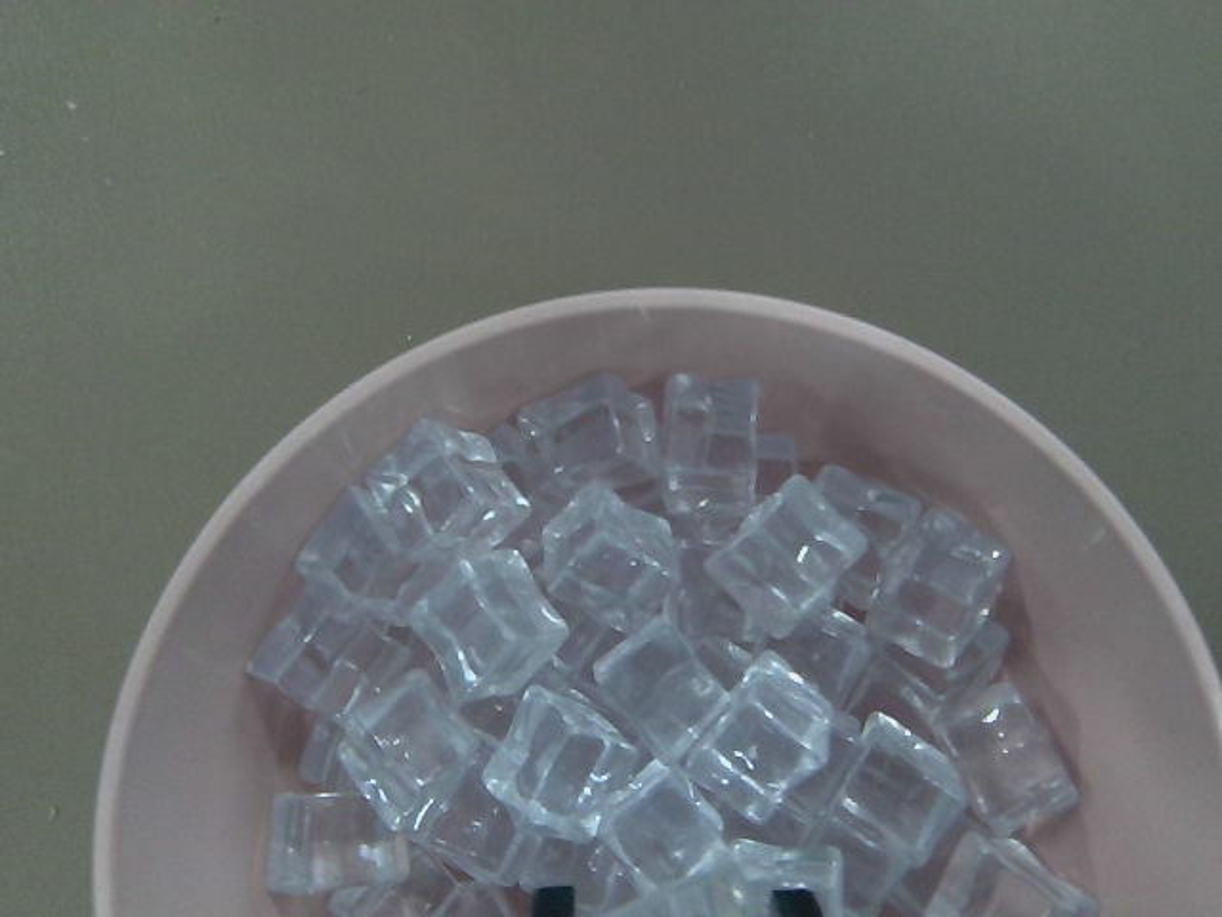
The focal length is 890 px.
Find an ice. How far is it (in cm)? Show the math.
Position in the image: (329, 841)
Endpoints: (268, 844), (405, 844)
Apparent span = 405 − 268 = 137 px
Physical span ≈ 2.9 cm
Distance = focal length × physical span ÷ apparent span = 890 × 2.9 ÷ 137 = 18.8 cm
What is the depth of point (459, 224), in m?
0.26
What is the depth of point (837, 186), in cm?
25.4
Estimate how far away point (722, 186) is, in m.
0.26
